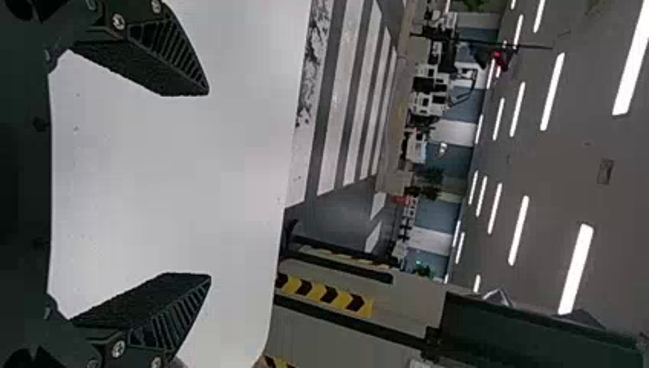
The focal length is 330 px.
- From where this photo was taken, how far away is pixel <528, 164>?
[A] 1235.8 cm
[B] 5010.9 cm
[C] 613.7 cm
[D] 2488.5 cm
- C
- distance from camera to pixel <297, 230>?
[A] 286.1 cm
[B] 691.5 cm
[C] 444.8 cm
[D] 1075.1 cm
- A
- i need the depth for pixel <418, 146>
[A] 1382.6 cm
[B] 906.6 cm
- B
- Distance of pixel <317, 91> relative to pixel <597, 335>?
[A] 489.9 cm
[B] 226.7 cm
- B
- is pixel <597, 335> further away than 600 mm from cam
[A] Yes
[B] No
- A
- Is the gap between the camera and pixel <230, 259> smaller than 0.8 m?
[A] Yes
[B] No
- A
